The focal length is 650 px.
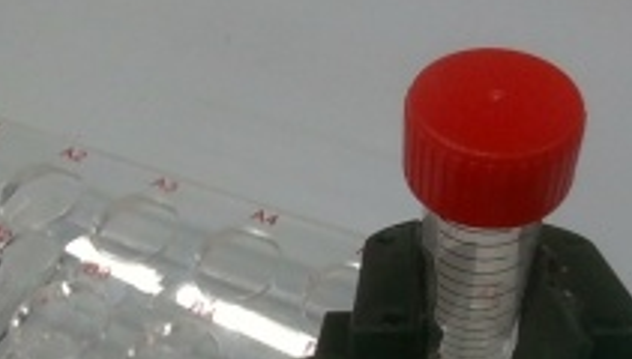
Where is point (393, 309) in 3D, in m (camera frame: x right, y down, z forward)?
(0.009, 0.015, 0.075)

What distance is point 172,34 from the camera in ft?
0.99

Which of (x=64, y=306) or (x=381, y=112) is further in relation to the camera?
(x=381, y=112)

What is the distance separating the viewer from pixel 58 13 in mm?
317

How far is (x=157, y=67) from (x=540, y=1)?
17.3 centimetres

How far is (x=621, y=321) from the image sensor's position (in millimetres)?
69

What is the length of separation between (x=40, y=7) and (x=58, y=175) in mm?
196

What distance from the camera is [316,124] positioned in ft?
0.84

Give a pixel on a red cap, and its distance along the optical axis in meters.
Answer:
(495, 136), 0.056 meters

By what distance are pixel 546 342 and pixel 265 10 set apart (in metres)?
0.26

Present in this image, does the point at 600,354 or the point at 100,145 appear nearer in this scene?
the point at 600,354

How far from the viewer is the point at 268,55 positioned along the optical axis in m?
0.29

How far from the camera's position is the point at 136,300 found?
0.13m

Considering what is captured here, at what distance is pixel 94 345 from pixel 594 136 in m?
0.19

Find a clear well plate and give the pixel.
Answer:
(1, 336)

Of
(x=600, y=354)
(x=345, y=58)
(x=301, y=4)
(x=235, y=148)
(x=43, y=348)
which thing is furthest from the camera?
(x=301, y=4)

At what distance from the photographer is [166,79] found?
0.921ft

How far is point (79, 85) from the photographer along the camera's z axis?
283 millimetres

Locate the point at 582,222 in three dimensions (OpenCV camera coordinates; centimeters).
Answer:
(9.2, 1.5, 21.4)
